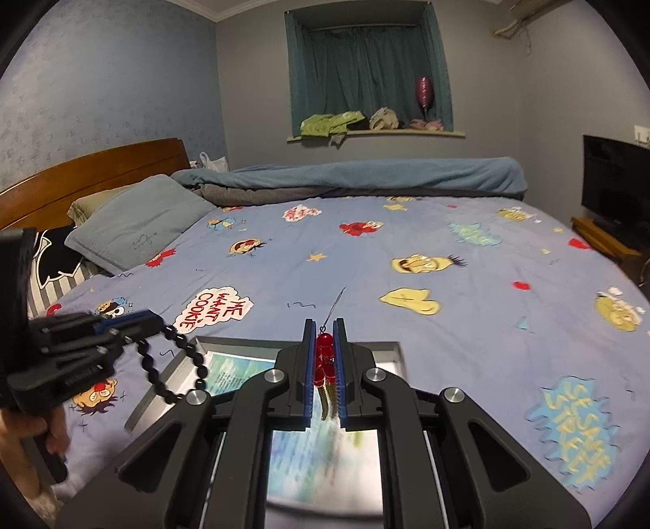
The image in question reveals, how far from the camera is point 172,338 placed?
0.196 meters

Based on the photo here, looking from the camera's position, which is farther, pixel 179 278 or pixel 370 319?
pixel 179 278

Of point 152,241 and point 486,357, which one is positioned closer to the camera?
point 486,357

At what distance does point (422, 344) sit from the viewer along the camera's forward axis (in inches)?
11.82

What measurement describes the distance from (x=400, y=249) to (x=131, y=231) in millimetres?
931

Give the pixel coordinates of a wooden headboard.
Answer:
(93, 171)

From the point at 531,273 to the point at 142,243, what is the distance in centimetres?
113.1

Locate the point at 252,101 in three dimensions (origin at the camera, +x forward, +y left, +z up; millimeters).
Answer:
(1953, 664, 1577)

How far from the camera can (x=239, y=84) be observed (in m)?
1.869

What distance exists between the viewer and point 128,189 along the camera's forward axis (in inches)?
34.74

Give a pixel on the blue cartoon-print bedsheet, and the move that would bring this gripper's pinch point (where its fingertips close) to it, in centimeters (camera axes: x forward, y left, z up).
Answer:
(406, 252), offset (42.6, -19.4, 7.0)

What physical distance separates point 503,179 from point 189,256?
128.0 centimetres

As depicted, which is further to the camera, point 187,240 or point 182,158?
point 182,158

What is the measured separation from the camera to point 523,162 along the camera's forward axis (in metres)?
1.647

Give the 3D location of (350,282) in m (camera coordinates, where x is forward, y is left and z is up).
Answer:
(0.473, -0.055, -0.029)

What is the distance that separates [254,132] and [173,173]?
3.566ft

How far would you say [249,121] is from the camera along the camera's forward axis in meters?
2.054

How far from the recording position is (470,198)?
3.033 ft

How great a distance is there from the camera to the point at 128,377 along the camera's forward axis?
0.287 m

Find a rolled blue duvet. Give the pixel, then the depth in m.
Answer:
[365, 175], 1.065 m
